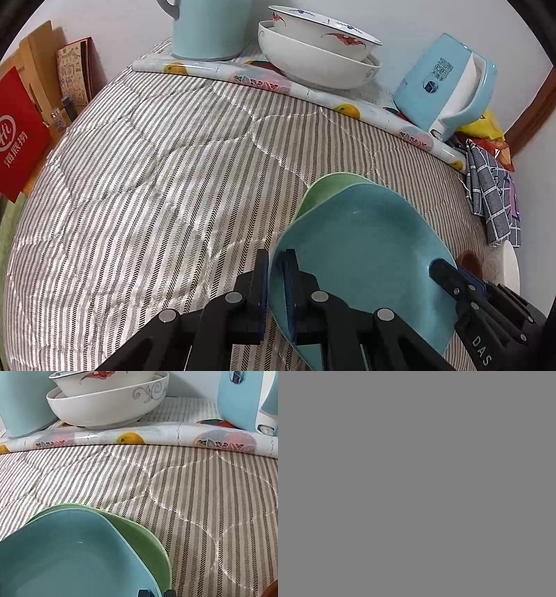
From the viewpoint, the spot at pixel (x=44, y=405) is farther than the spot at pixel (x=206, y=433) by approximately 4.3 in.
The round pale-green ceramic plate at (x=148, y=544) has a depth from the camera of 5.9 in.
A straight line from the round pale-green ceramic plate at (x=148, y=544) to the spot at pixel (x=267, y=383) would be 9.8 in long.
The photo places the spot at pixel (x=232, y=506) at a depth of 8.2 in.
Taking depth into account, the spot at pixel (x=232, y=506) and the spot at pixel (x=186, y=546) are 2.7 in apart.
